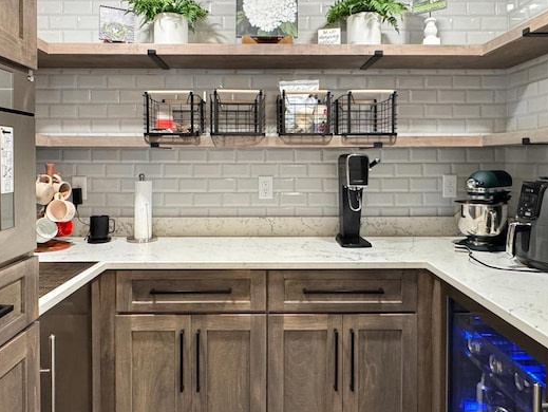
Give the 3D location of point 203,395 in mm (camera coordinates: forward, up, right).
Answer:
(2280, -748, -279)

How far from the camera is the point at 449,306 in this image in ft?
7.00

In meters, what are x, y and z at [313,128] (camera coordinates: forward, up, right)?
(2.65, 0.35, 0.18)

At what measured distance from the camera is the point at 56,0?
2927 millimetres

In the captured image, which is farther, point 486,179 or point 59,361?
point 486,179

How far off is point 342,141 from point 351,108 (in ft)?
1.15

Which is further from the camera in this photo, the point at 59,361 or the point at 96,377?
the point at 96,377

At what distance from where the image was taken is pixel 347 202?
8.66 ft

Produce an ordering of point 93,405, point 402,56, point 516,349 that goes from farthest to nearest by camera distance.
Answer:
point 402,56 > point 93,405 > point 516,349

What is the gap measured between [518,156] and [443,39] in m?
0.71

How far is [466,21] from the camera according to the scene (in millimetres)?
2950

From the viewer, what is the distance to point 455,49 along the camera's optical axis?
2.63m

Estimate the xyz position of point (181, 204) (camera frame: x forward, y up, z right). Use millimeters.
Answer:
(2970, 8, -474)

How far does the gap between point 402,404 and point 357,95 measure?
1469mm

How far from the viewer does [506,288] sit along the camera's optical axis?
5.79 feet

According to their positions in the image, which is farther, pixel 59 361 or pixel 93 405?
pixel 93 405

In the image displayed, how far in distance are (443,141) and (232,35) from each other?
45.9 inches

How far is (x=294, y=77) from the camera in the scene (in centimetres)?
293

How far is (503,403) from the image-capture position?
5.80ft

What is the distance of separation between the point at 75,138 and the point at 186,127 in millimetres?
508

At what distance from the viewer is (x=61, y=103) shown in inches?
116

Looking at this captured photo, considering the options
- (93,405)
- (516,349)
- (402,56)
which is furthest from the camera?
(402,56)

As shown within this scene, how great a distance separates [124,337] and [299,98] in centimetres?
129
